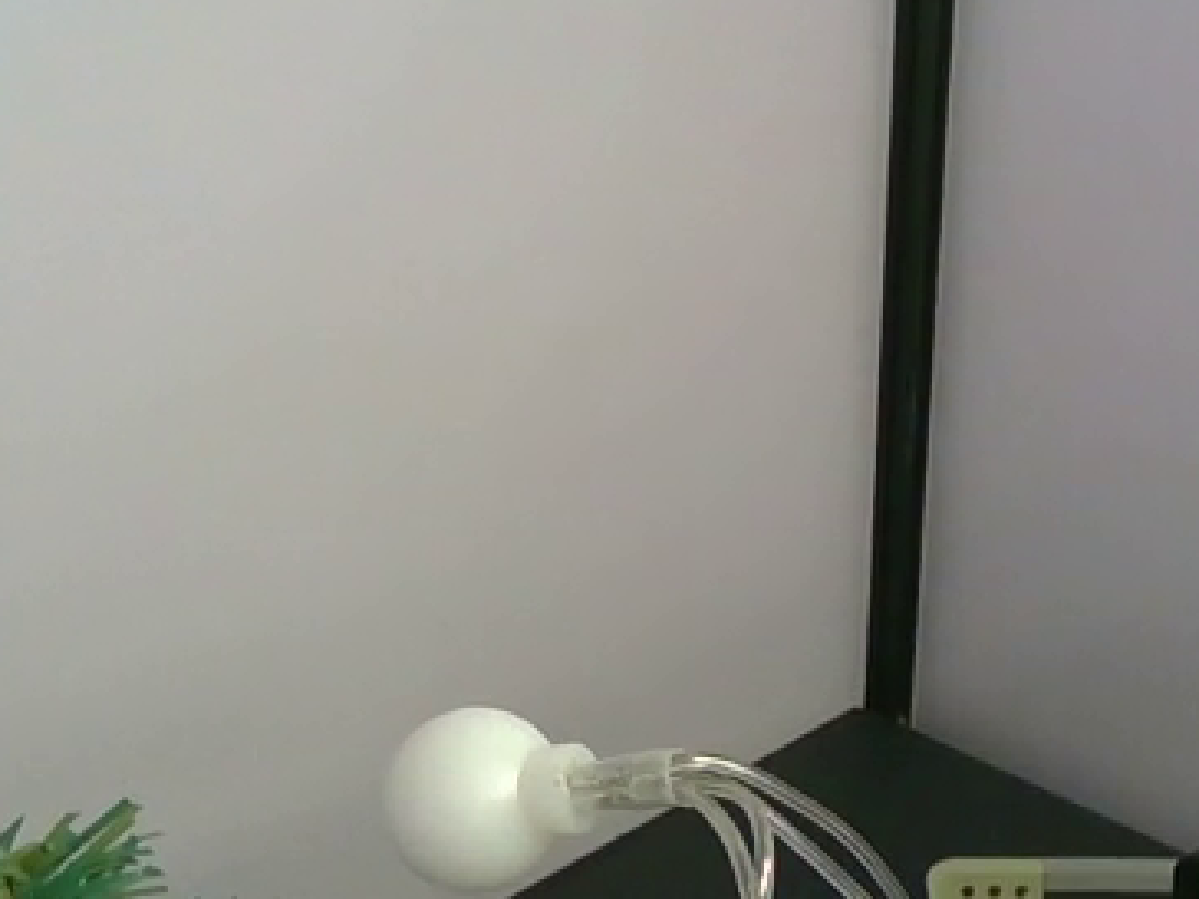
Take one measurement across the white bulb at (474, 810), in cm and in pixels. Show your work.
Real size ≈ 1.5 cm
Edges: (441, 880), (518, 719)
Size in the image = √((518 − 441)² + (880 − 719)²) = 178 px
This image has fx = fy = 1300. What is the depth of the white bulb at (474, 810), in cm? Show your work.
Distance from the camera = focal length × real size / size in the image = 1300 × 1.5 / 178 = 11.0 cm
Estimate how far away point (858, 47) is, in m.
0.852
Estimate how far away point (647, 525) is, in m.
0.832
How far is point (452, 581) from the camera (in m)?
0.730
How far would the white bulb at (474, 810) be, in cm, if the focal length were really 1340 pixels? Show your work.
Distance from the camera = focal length × real size / size in the image = 1340 × 1.5 / 178 = 11.3 cm
